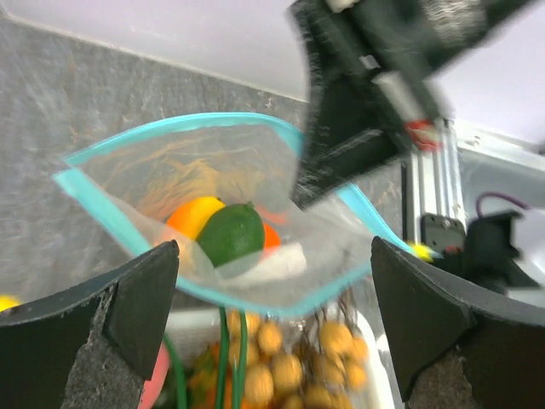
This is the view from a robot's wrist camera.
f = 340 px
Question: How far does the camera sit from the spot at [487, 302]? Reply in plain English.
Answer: Estimated at 0.079m.

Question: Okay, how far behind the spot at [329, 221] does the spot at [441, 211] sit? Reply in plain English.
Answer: The gap is 0.276m.

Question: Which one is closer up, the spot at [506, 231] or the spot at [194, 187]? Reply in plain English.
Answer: The spot at [194, 187] is closer to the camera.

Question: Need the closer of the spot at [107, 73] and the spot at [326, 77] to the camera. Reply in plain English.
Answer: the spot at [326, 77]

